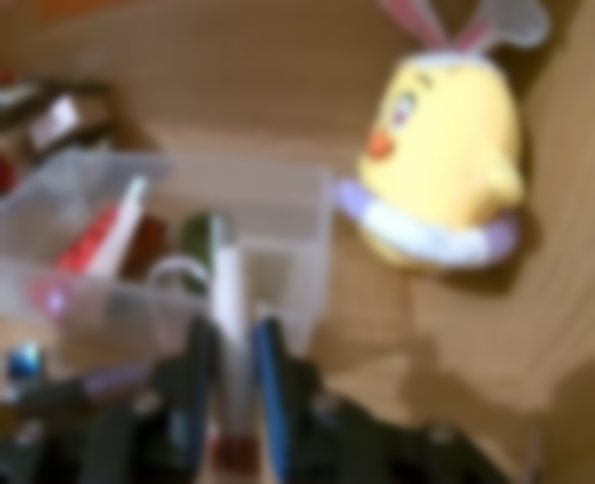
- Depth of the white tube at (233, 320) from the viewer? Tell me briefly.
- That's 11.6 cm.
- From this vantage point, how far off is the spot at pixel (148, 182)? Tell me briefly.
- Somewhere near 31.1 cm.
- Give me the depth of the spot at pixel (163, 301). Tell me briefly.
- That's 18.4 cm.
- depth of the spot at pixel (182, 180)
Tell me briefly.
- The camera is 31.7 cm from the spot at pixel (182, 180).
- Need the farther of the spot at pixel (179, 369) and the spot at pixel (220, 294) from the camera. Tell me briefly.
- The spot at pixel (220, 294).
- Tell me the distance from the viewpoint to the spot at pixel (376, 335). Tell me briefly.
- About 26.5 cm.
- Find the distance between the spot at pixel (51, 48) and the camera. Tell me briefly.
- 34.6 cm, roughly.
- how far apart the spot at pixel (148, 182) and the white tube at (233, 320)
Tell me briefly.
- approx 23.7 cm
